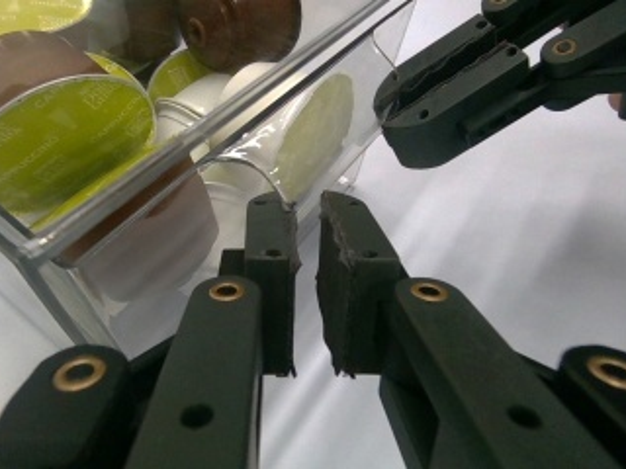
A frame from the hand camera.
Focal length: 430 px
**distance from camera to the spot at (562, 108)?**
The camera is 5.0 in from the spot at (562, 108).

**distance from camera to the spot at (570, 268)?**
The camera is 8.8 in from the spot at (570, 268).

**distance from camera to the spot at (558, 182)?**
The camera is 10.3 in from the spot at (558, 182).

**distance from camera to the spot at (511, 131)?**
The camera is 11.2 in from the spot at (511, 131).

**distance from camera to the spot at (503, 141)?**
The camera is 10.9 in from the spot at (503, 141).

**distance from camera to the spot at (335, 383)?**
The camera is 6.7 in from the spot at (335, 383).

